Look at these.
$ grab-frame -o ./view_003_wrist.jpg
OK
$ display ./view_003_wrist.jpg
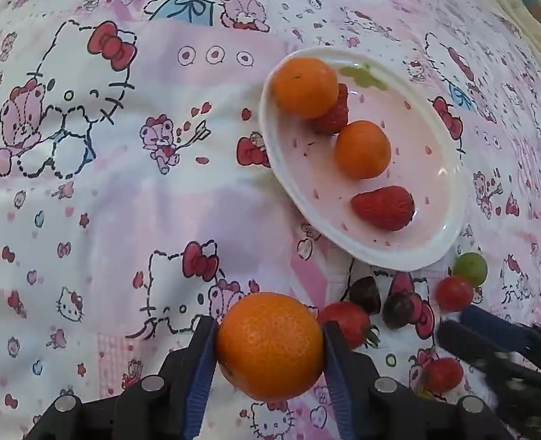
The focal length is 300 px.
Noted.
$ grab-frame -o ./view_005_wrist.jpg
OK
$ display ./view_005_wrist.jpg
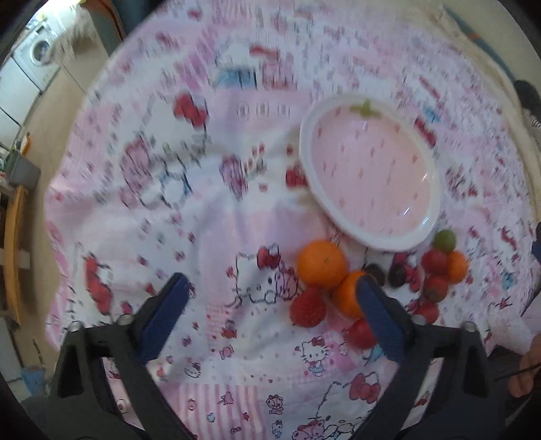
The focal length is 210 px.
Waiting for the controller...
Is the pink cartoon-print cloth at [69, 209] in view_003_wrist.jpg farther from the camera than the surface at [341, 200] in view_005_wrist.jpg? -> no
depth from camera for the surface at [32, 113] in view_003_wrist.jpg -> 150 mm
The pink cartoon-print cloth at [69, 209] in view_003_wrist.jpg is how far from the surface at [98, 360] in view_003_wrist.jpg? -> 84 mm
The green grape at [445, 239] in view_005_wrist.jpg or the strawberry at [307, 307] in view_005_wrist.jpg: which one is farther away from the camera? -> the green grape
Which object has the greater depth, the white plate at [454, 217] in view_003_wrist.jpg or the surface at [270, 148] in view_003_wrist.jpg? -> the white plate at [454, 217] in view_003_wrist.jpg
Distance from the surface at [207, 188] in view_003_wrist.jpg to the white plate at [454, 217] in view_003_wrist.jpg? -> 207 mm
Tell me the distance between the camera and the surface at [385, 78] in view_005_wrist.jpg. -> 258 mm
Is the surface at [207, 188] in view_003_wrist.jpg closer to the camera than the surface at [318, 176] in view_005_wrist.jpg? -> yes
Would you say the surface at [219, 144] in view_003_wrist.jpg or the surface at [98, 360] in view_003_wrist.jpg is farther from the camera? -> the surface at [219, 144] in view_003_wrist.jpg
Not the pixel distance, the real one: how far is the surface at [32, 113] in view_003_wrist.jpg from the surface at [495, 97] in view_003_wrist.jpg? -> 561 mm
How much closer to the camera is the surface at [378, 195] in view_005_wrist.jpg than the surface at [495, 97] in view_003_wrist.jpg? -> 125 mm
